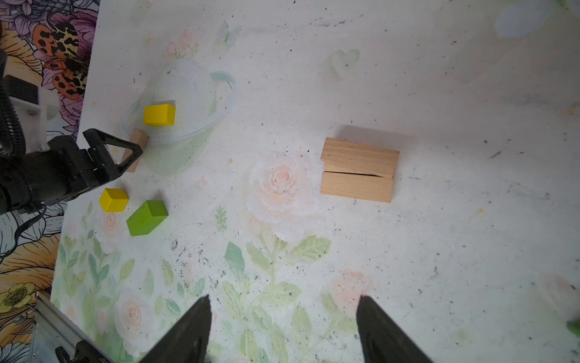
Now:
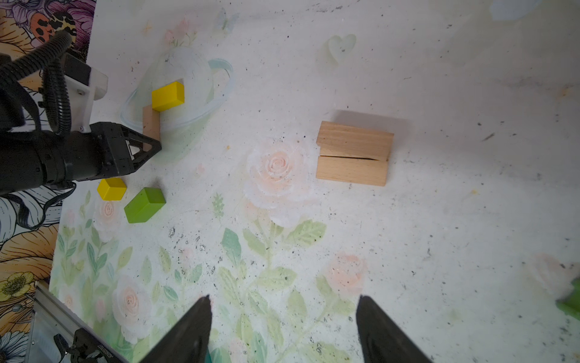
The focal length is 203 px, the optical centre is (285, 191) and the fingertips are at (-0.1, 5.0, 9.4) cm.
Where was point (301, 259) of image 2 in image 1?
[305, 275]
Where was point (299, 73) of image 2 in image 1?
[302, 87]
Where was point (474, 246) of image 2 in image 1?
[482, 266]
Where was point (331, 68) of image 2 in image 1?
[334, 83]
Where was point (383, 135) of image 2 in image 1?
[389, 153]
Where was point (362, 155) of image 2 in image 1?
[367, 171]
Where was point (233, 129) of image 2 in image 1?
[236, 142]
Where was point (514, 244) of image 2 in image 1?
[524, 264]
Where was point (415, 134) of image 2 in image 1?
[421, 150]
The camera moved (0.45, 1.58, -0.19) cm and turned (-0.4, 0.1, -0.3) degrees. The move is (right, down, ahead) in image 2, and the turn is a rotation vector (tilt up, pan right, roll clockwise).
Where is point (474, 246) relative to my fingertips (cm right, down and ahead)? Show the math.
In image 1: (482, 266)
Lens distortion: small, but non-square pixels can throw off triangulation
Depth ≈ 19.4 cm
Right of the camera ≈ 18.2 cm
Down from the camera ≈ 4.9 cm
Offset = (right, down, depth) − fingertips = (18.2, 4.9, 19.4) − (-0.1, 5.0, 9.4) = (18.3, -0.1, 10.0) cm
Would the fingertips close on that exact spot? no
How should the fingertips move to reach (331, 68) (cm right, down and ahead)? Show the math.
In image 1: (334, 83)
Lens distortion: small, but non-square pixels can throw off triangulation
Depth ≈ 25.4 cm
Right of the camera ≈ 5.8 cm
Down from the camera ≈ -14.4 cm
Offset = (right, down, depth) − fingertips = (5.8, -14.4, 25.4) − (-0.1, 5.0, 9.4) = (5.9, -19.4, 16.0) cm
Would the fingertips close on that exact spot? no
